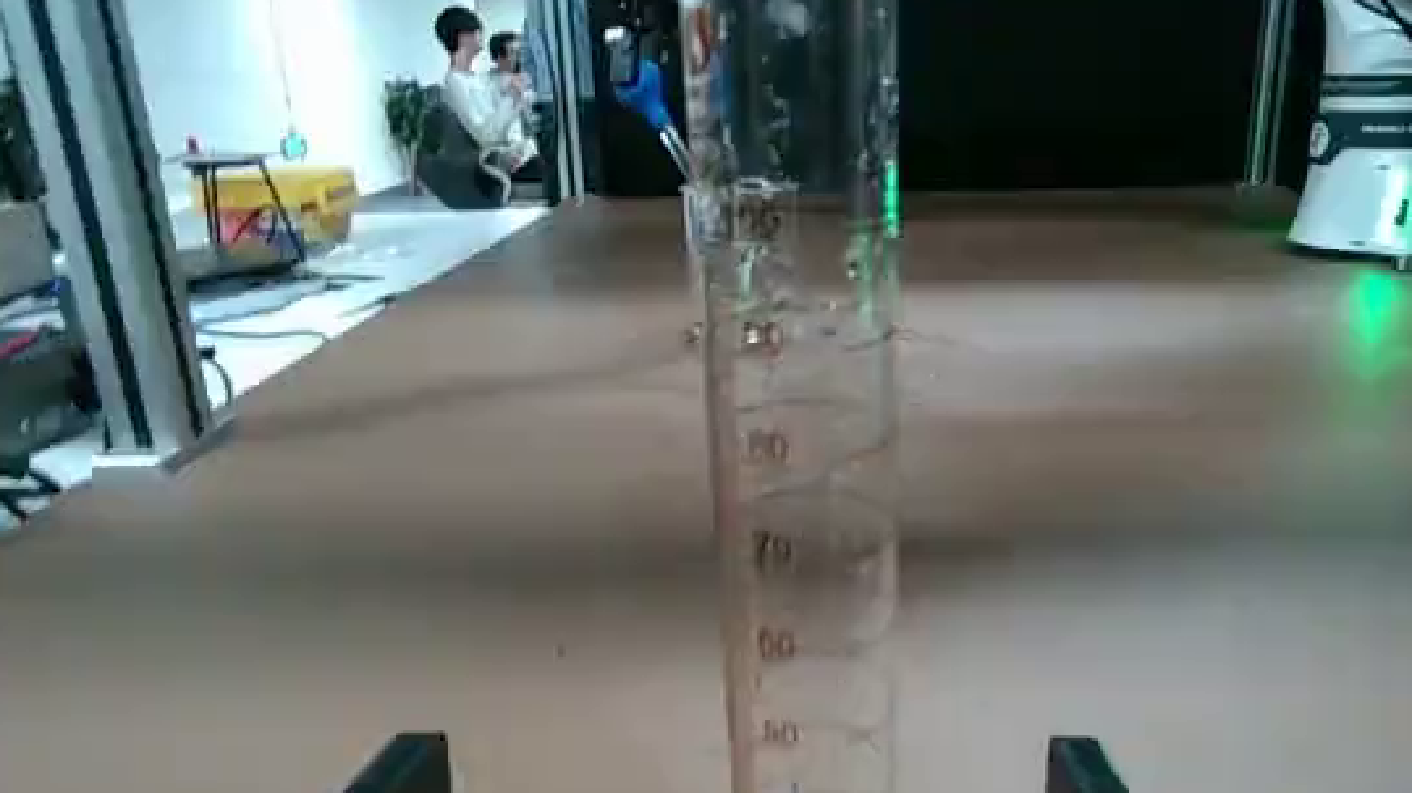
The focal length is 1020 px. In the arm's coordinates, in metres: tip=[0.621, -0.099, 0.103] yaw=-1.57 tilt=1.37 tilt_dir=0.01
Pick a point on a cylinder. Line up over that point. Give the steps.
Cylinder: pixel (813, 563)
Where the gripper would land: (755, 749)
Offset right in the image ≈ 0.010 m
Offset up in the image ≈ 0.008 m
Image right, in the arm's axes = (cos(yaw), sin(yaw)) = (cos(-1.57), sin(-1.57)) = (0.001, -1.000)
Image up, in the arm's axes = (-sin(yaw), cos(yaw)) = (1.000, 0.001)
Move = offset right * image right + offset up * image up = 0.010 * (0.001, -1.000) + 0.008 * (1.000, 0.001) = (0.008, -0.010) m
Goal = tip + move = (0.621, -0.099) + (0.008, -0.010) = (0.629, -0.109) m
Length of the move = sqrt(0.008^2 + (-0.010)^2) = 0.013 m
Lined up before the move (within 0.02 m)? 0.013 < 0.02, so yes
